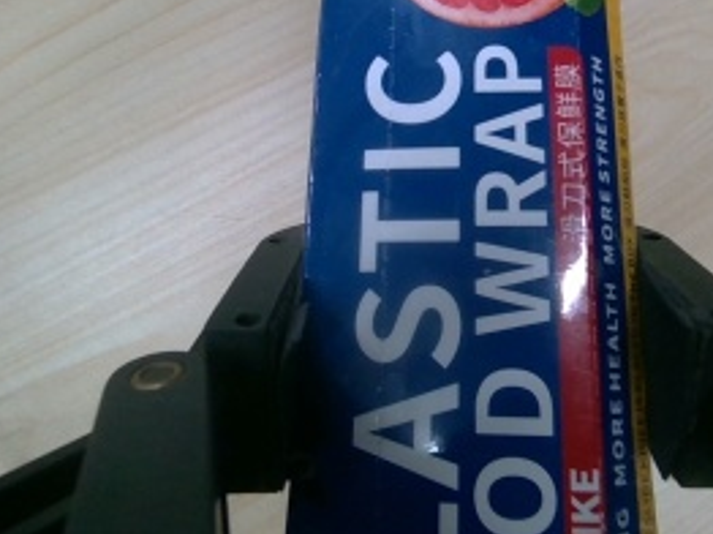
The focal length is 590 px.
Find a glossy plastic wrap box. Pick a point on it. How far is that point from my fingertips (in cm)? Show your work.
Where the fingertips would meet: pixel (453, 268), depth ≈ 11.4 cm
Glossy plastic wrap box: pixel (472, 385), depth ≈ 8.0 cm
Ahead = object depth − fingertip depth = 8.0 − 11.4 = -3.4 cm
Right of the fingertips ≈ 0.0 cm
Down from the fingertips ≈ 1.4 cm
Straight-line distance = √(ahead² + right² + down²) = √((-3.4)² + 0.0² + 1.4²) = 3.7 cm
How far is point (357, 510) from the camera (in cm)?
7.7
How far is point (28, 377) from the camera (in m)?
0.200
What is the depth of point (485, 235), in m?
0.085
